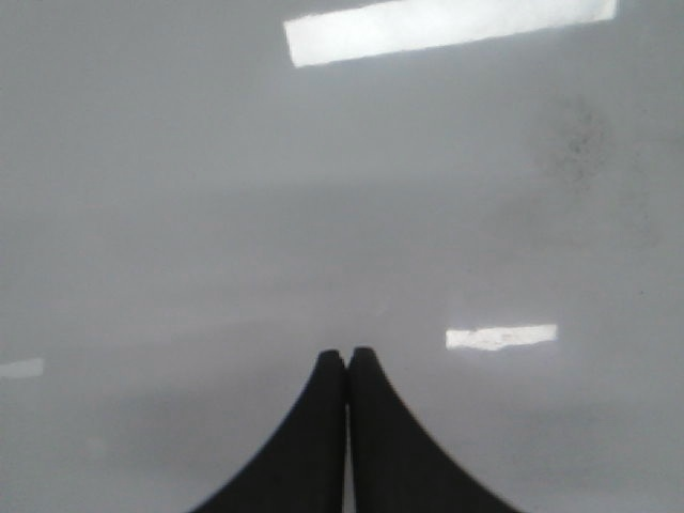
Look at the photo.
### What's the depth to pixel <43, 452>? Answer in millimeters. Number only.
186

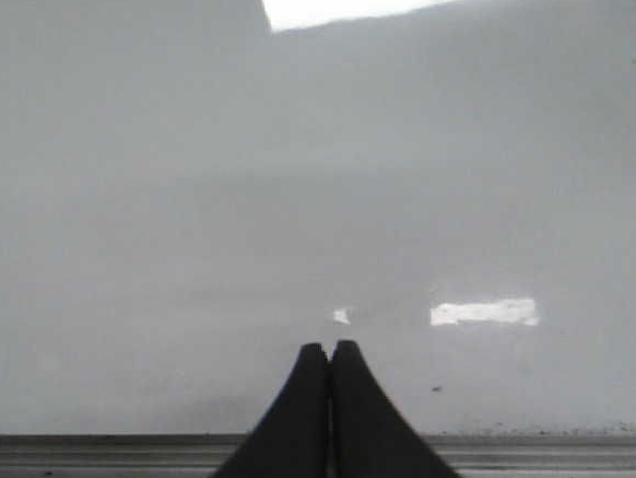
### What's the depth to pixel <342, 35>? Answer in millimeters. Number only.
155

